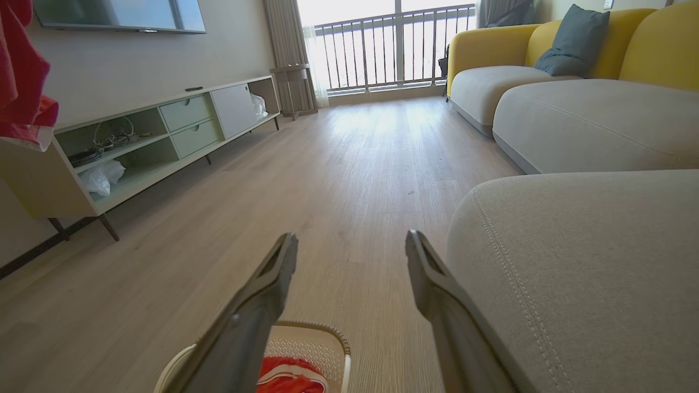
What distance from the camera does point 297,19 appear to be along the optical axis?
3018 mm

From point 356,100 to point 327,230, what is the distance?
274.3 centimetres

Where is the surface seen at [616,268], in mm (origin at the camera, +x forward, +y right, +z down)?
(260, 267, 72)

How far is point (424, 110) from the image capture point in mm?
2541

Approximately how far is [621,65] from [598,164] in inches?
35.00

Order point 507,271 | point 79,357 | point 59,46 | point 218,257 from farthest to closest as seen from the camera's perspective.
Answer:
1. point 59,46
2. point 218,257
3. point 79,357
4. point 507,271

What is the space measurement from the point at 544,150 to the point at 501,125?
0.450 m

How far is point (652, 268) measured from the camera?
0.248 metres

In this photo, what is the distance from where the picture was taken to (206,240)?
1073mm

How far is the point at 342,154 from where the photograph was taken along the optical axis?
1.761 meters

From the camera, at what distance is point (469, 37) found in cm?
224.7

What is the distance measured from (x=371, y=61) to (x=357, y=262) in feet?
10.268

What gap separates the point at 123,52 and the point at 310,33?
7.143ft

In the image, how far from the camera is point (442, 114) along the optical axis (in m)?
2.299

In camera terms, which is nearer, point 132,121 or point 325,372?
point 325,372

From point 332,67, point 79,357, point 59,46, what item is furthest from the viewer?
point 332,67

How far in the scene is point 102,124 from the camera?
1.246 m

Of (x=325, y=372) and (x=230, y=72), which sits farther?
(x=230, y=72)

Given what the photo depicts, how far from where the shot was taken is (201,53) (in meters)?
2.079

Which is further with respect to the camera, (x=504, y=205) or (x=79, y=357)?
(x=79, y=357)

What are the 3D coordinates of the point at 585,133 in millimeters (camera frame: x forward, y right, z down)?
(753, 676, -180)

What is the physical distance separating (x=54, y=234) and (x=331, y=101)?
291.8 centimetres

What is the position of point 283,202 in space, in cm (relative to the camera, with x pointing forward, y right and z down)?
(126.9, -30.6, 3.1)
